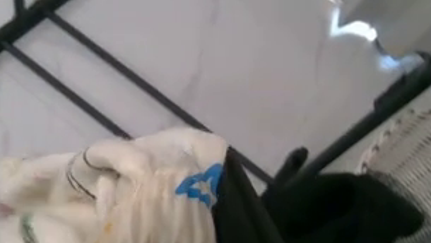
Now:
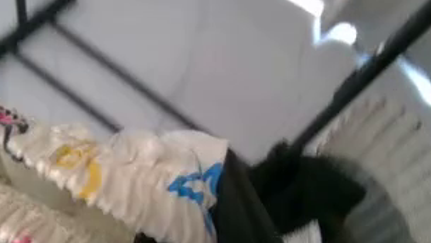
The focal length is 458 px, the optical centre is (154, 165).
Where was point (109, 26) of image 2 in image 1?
[114, 20]
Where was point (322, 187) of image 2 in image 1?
[380, 215]
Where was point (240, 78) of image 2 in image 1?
[255, 79]
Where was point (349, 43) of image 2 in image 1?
[369, 39]
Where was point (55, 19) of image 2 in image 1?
[56, 12]
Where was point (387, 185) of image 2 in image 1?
[427, 203]
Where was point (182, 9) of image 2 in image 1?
[193, 4]
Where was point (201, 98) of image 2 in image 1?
[213, 100]
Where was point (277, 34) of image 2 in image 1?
[294, 33]
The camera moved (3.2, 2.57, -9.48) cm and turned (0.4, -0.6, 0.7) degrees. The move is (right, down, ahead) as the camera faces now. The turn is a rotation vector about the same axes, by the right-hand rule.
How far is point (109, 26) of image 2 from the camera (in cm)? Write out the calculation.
Same point in image 1: (114, 20)
Lens distortion: small
Without the rotation = (114, 20) rotated by (-0.4, 0.6, -0.7) degrees = (117, 24)
Shift in x = 117 - 109 = 8 px, too small to triangulate
Estimated depth: about 126.3 cm
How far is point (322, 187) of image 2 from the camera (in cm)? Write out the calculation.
Same point in image 1: (380, 215)
Lens distortion: small
Without the rotation = (380, 215) rotated by (-0.4, 0.6, -0.7) degrees = (387, 216)
Shift in x = 387 - 322 = 65 px
Pixels from centre = 387 - 154 = 233 px
Depth = (focal length * move right - pixels from centre * move ahead) / shift = (458 * 3.2 - 233 * (-9.48)) / 65 = (1465.6 - (-2208.84)) / 65 = 3674.44 / 65 = 56.5 cm
